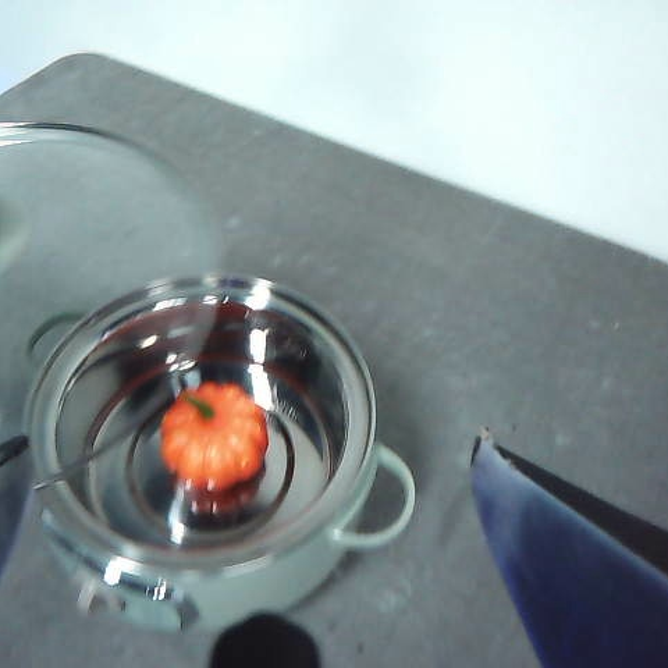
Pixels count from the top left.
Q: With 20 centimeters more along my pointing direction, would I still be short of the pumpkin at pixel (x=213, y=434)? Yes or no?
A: Yes.
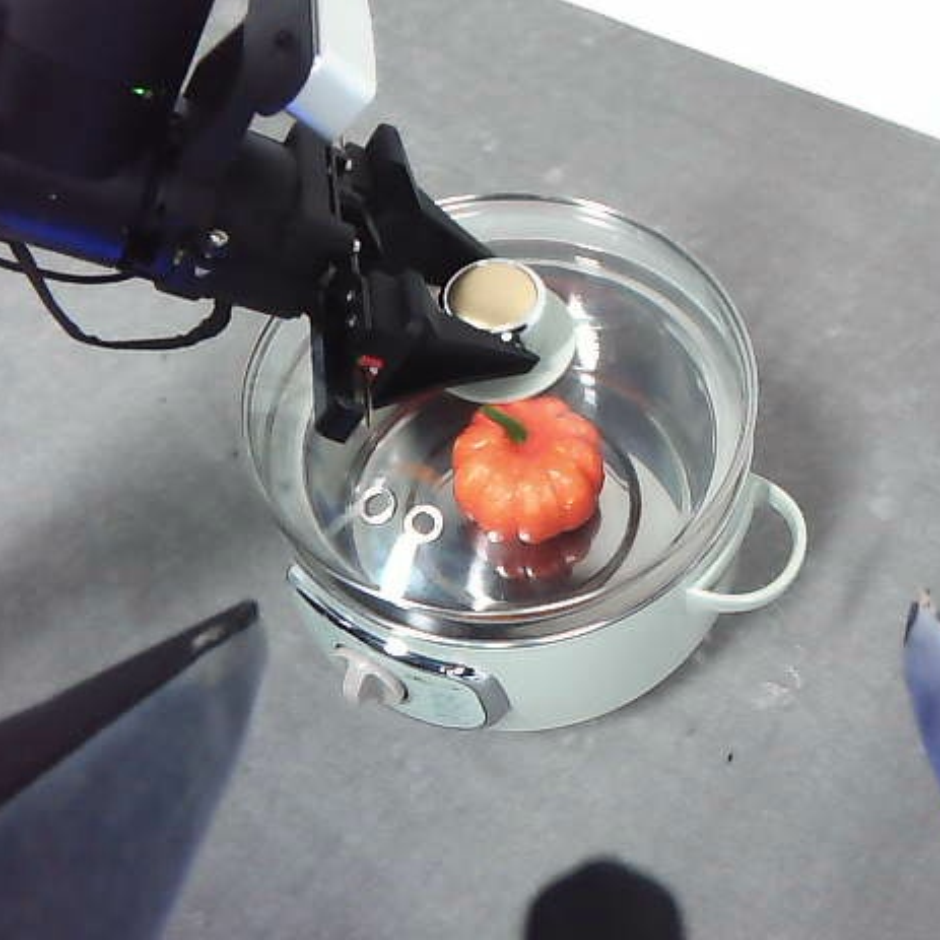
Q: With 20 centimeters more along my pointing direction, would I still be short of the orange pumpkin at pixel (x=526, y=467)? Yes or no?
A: Yes.
